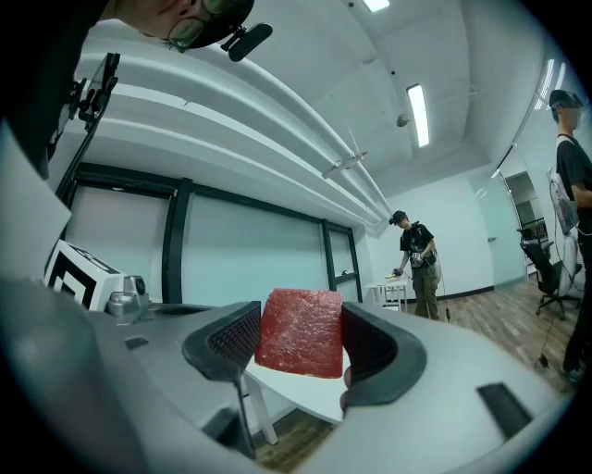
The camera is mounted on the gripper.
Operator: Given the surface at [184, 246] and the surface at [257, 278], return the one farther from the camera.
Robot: the surface at [257, 278]
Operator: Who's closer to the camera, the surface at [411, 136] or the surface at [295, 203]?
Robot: the surface at [295, 203]
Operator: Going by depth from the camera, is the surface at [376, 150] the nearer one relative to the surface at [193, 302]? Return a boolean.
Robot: false
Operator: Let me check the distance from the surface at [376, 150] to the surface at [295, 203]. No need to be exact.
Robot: 2.5m
